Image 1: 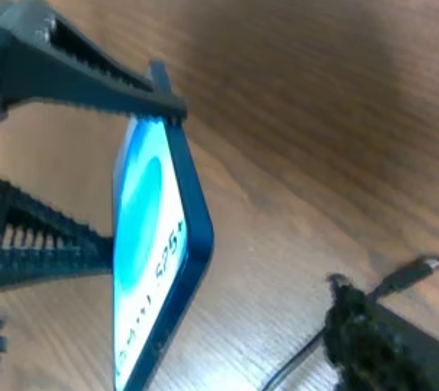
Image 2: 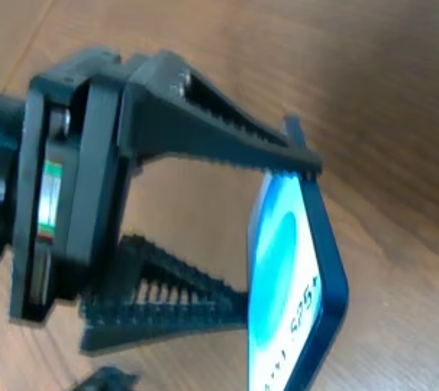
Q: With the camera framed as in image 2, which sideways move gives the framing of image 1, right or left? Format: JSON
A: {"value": "right"}
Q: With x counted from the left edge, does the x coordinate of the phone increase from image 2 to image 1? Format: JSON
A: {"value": "no"}
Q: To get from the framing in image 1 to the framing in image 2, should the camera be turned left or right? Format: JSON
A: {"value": "left"}
